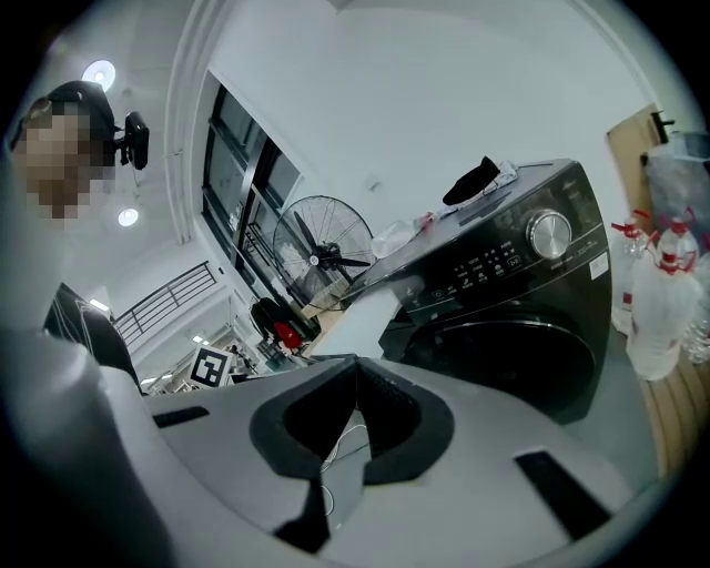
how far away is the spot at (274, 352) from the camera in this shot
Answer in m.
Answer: approximately 3.693 m
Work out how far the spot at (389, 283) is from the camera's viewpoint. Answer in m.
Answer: approximately 0.344 m
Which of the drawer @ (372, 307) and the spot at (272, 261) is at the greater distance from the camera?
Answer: the spot at (272, 261)
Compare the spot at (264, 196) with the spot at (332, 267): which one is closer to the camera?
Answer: the spot at (332, 267)
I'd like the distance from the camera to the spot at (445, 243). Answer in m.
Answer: approximately 0.246 m
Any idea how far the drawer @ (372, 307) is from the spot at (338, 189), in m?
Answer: approximately 1.055 m
